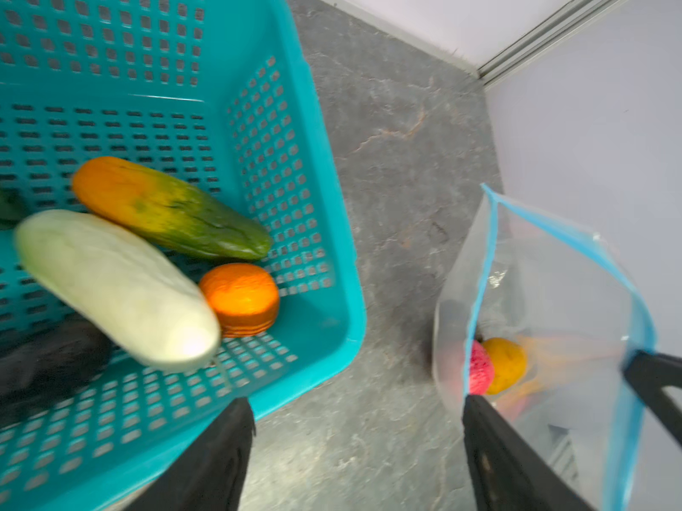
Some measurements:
1. To get the teal basket located at <175, 86> more centred, should the arm rotate the camera a bit left?
A: yes
B: no
A: yes
2. If a curtain were drawn across the photo starting from the right edge, would the teal basket located at <175, 86> be hidden before the centre is?
A: no
B: yes
A: no
